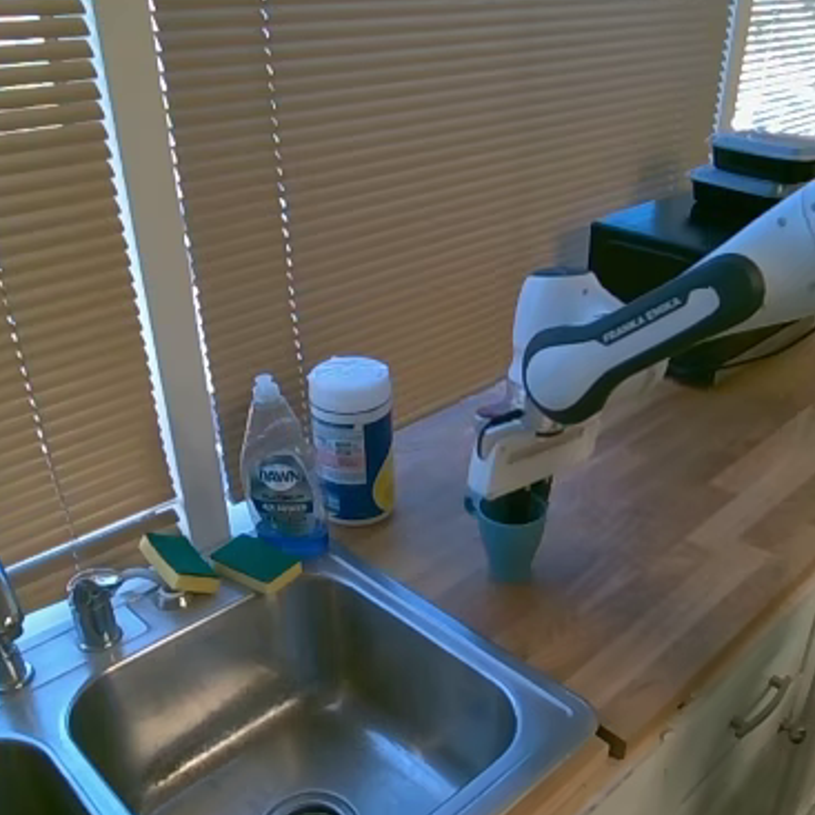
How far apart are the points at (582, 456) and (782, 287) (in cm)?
40.3
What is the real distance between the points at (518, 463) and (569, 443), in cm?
9.3
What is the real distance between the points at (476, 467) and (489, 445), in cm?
3.3
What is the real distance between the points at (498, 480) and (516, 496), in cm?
6.7
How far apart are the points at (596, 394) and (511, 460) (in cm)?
19.1
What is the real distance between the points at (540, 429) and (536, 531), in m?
0.165
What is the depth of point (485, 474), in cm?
101.3
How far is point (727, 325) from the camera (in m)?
0.781
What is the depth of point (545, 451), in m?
1.067
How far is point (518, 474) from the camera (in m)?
1.046
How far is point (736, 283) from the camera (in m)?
0.765
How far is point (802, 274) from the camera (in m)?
0.755
